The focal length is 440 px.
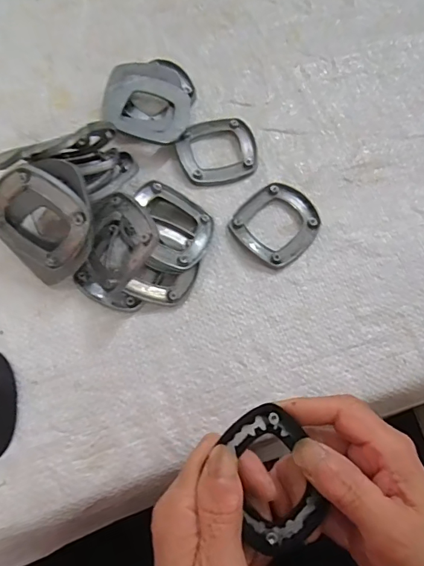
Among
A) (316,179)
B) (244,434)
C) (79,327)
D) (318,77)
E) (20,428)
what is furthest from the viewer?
(318,77)

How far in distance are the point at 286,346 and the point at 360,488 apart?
0.108 m

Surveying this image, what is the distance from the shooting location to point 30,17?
1.270ft

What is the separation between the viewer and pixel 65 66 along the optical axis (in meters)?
0.373

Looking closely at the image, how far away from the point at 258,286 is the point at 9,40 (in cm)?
30.0

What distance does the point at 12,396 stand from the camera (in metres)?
0.275

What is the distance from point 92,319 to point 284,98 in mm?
241

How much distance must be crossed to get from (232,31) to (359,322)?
278mm

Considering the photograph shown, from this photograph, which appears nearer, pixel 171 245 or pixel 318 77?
pixel 171 245

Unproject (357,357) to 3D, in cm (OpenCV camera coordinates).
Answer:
(9.8, 5.0, 30.0)

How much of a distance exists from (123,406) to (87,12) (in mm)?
343

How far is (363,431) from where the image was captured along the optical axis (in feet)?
0.727

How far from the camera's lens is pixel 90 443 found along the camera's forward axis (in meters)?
0.271

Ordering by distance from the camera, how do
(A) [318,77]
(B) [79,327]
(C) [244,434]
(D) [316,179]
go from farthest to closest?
1. (A) [318,77]
2. (D) [316,179]
3. (B) [79,327]
4. (C) [244,434]

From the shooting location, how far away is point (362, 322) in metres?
0.307

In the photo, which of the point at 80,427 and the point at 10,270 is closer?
the point at 80,427

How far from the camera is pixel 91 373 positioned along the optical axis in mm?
286

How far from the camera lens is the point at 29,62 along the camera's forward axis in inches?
14.57

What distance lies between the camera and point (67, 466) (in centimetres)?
26.5

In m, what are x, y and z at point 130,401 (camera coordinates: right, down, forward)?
(-0.052, 0.075, 0.281)

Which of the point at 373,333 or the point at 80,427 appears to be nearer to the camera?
the point at 80,427

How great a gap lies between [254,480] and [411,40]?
1.302 ft

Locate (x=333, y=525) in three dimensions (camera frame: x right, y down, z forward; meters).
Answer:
(0.063, 0.125, 0.228)
